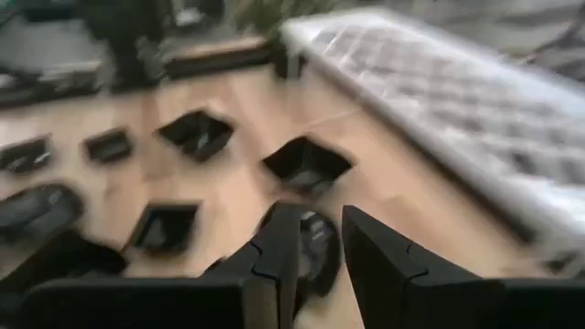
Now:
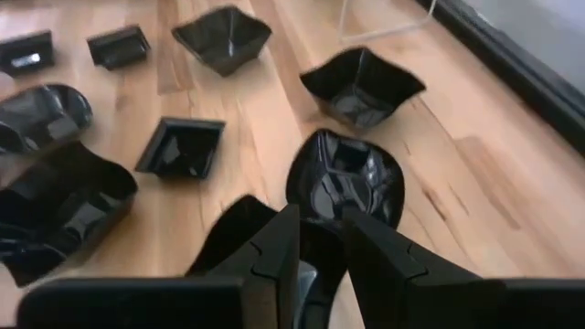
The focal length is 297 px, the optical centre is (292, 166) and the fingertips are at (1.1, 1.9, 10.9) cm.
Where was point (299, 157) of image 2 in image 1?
[262, 224]
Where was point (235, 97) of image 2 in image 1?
[209, 180]
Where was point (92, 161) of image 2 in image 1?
[84, 245]
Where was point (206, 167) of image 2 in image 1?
[185, 241]
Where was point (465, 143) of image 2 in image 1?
[393, 201]
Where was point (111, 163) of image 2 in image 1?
[100, 246]
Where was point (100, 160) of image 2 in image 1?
[90, 244]
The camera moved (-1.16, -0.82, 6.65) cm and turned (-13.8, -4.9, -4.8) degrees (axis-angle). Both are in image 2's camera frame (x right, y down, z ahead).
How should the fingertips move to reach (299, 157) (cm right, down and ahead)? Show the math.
Match in image 1: (262, 224)
Lens distortion: small
Without the rotation = (262, 224) rotated by (13.8, 4.9, 4.8) degrees = (286, 150)
Parallax in x = 286 - 299 = -13 px
Pixels from centre = 286 - 292 = -6 px
Depth = (focal length * move right - pixels from centre * move ahead) / parallax = (297 * (-1.16) - (-6) * 6.65) / (-13) = (-344.52 - (-39.9)) / (-13) = -304.62 / (-13) = 23.4 cm
Right of the camera = (x - centre x) * depth / focal length = (299 - 292) * 23.4 / 297 = 0.6 cm
Down from the camera = (y - centre y) * depth / focal length = (157 - 166) * 23.4 / 297 = -0.7 cm
Offset = (right, down, depth) - fingertips = (0.6, -0.7, 23.4) - (1.1, 1.9, 10.9) = (-0.5, -2.6, 12.5) cm
If I closed now, would that point be between the fingertips? no
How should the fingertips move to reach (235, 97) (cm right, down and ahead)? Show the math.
Match in image 1: (209, 180)
Lens distortion: small
Without the rotation = (209, 180) rotated by (13.8, 4.9, 4.8) degrees = (237, 102)
Parallax in y = 102 - 97 = 5 px, too small to triangulate
Depth: about 31.0 cm
Right of the camera = (x - centre x) * depth / focal length = (235 - 292) * 31.0 / 297 = -5.9 cm
Down from the camera = (y - centre y) * depth / focal length = (97 - 166) * 31.0 / 297 = -7.2 cm
Offset = (right, down, depth) - fingertips = (-5.9, -7.2, 31.0) - (1.1, 1.9, 10.9) = (-7.0, -9.1, 20.1) cm
If I closed now, would that point be between the fingertips? no
